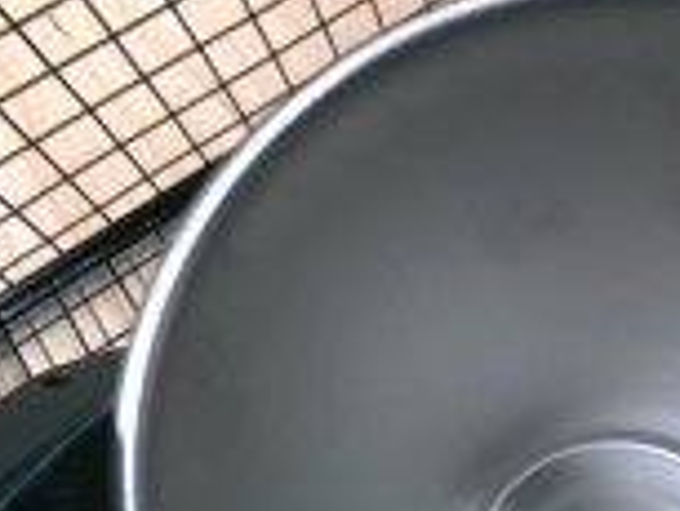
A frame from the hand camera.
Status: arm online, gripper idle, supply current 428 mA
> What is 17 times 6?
It's 102
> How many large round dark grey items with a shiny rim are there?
Just one
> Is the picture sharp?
No, it looks soft and somewhat blurry.
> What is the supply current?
The supply current is 428 mA.
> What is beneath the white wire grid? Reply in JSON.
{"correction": "the wire grid is black, not white", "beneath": "pale wood surface"}
> camera to the surface at (x=82, y=446) distance pls
7 centimeters.
> I need to know which is nearer the camera, the spot at (x=664, y=419) or the surface at (x=37, y=451).
The surface at (x=37, y=451).
> The surface at (x=86, y=42) farther than the surface at (x=42, y=437) by?
21 centimeters.
> Depth estimate for the surface at (x=51, y=295), please.
24 centimeters.
